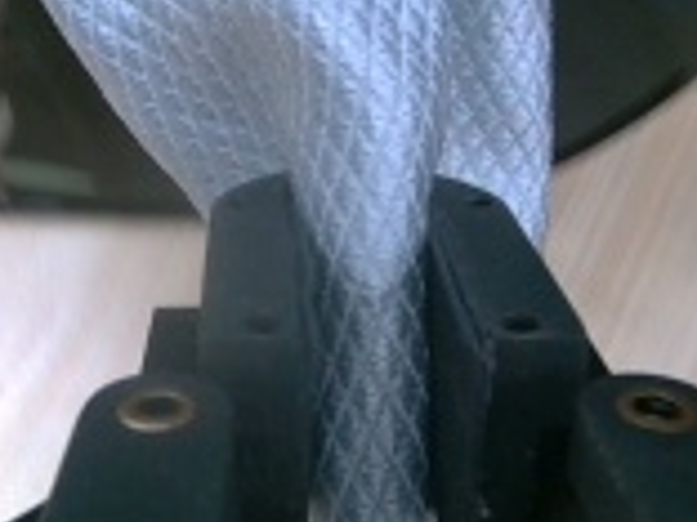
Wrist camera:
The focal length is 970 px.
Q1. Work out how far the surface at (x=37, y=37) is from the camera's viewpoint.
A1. 133 mm

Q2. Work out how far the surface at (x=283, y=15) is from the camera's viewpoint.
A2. 85 mm

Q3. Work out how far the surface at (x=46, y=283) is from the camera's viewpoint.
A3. 199 mm

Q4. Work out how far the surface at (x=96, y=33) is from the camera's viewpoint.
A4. 95 mm

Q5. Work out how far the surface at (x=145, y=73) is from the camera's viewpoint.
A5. 95 mm

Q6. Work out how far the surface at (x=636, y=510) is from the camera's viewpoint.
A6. 59 mm

